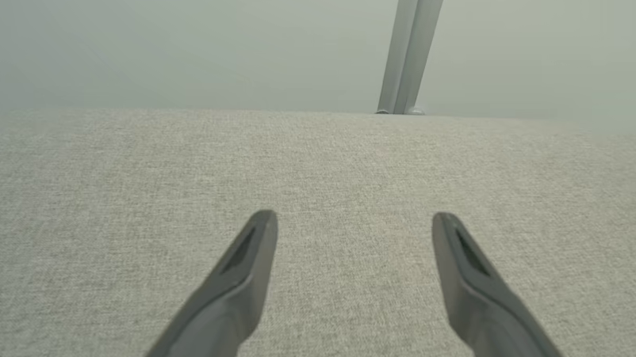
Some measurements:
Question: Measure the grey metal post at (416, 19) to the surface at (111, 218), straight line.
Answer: 21.8 in

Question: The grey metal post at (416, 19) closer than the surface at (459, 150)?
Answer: no

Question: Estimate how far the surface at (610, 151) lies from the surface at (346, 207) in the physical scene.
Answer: 10.9 in

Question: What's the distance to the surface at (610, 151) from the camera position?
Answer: 13.2 in

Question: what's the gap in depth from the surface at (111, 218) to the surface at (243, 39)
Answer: 15.1 in

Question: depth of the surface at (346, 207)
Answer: 8.8 in

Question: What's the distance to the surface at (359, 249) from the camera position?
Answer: 7.7 in

